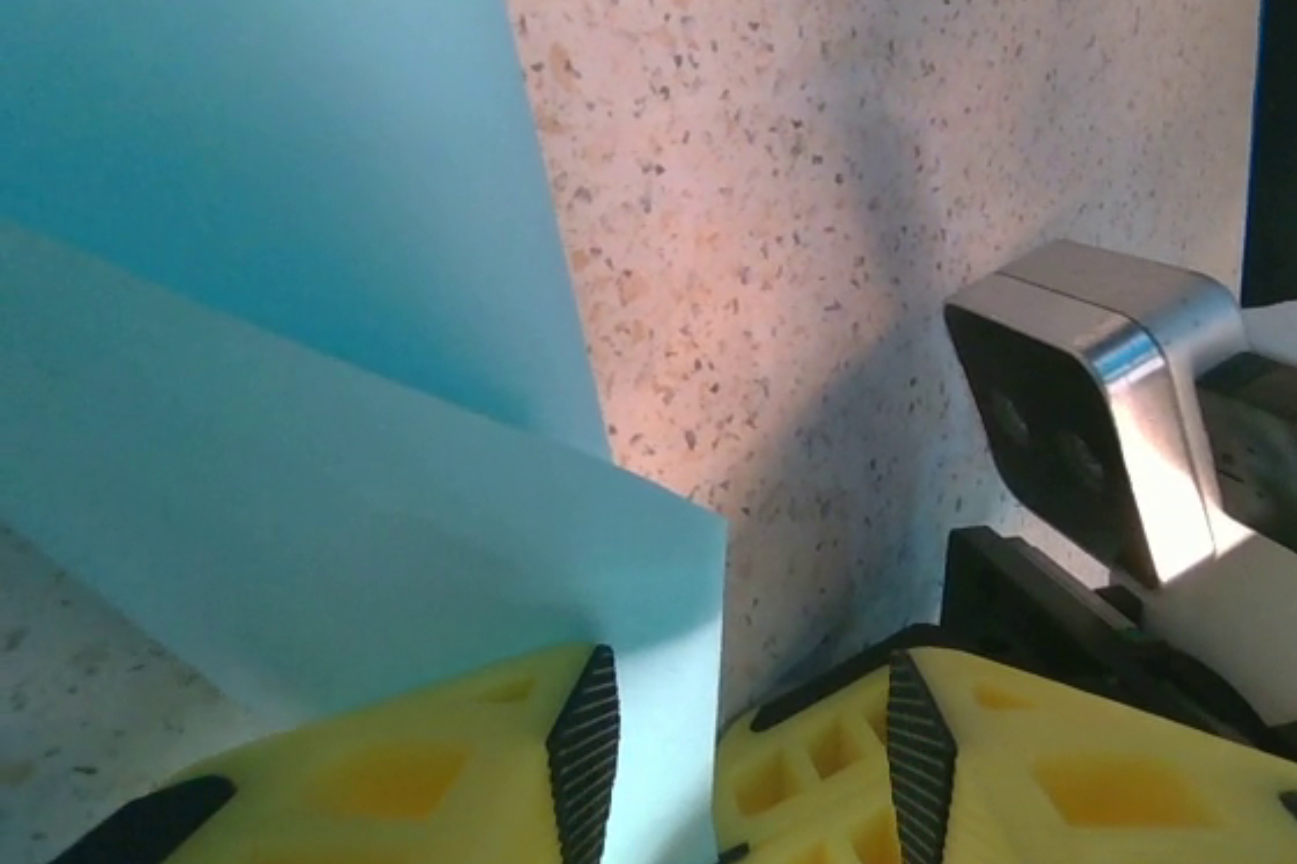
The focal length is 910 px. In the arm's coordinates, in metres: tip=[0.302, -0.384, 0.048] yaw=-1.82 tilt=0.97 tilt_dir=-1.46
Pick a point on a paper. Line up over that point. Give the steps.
Paper: at (295, 357)
Going straight down, the gripper lands at: (641, 644)
Error right in the picture ~ -0.033 m
Error up in the picture ~ 0.038 m
Picture right, in the arm's axes = (cos(yaw), sin(yaw)) = (cos(-1.82), sin(-1.82)) = (-0.247, -0.969)
Picture up, in the arm's axes = (-sin(yaw), cos(yaw)) = (0.969, -0.247)
Move = error right * picture right + error up * picture up = -0.033 * (-0.247, -0.969) + 0.038 * (0.969, -0.247) = (0.045, 0.023) m
New position = tip + move = (0.302, -0.384) + (0.045, 0.023) = (0.347, -0.361) m
Length of the move = sqrt(0.045**2 + 0.023**2) = 0.051 m
Lined up already (within 0.02 m)? 0.051 >= 0.02, so no
